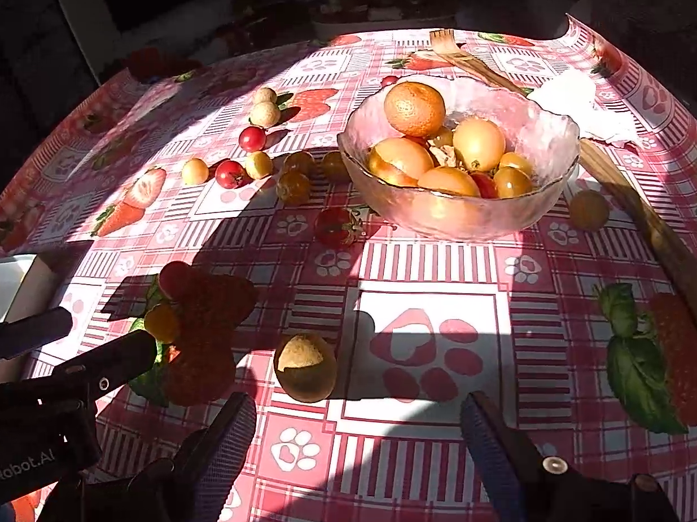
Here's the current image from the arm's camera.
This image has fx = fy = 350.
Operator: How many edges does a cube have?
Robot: 12 edges
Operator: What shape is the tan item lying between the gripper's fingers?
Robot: Roughly round
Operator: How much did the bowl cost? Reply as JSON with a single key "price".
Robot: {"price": "can't tell from the photo"}
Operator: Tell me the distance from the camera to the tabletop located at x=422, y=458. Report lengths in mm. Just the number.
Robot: 124
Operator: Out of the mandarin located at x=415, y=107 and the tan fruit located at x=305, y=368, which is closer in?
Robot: tan fruit
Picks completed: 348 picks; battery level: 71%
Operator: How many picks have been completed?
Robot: 348 picks have been completed.
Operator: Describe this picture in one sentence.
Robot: A robot gripper reaches over a sunlit table with a patterned red and white cloth, where small round red, yellow and tan items are scattered near a clear bowl of orange and yellow produce.
